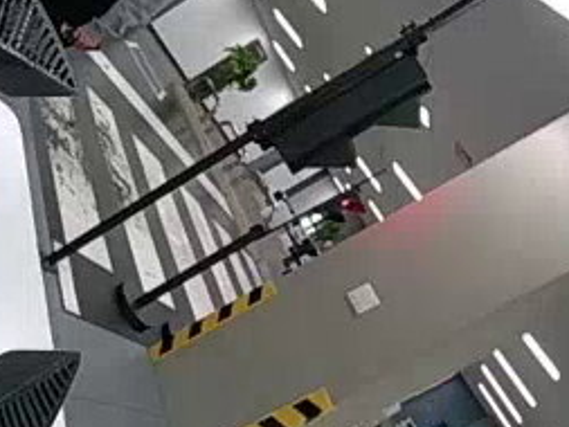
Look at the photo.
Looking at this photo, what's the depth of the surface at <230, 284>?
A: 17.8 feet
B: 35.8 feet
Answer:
A
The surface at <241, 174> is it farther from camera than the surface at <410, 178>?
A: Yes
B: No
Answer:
A
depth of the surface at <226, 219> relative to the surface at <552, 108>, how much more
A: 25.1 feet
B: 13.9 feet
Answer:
B
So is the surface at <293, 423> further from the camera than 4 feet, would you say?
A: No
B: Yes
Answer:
B
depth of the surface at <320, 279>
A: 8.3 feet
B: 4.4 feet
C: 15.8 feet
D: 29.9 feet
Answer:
A
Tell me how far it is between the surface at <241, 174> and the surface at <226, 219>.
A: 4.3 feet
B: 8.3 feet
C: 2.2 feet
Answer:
B
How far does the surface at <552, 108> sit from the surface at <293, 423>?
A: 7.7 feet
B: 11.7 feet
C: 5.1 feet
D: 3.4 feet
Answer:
A
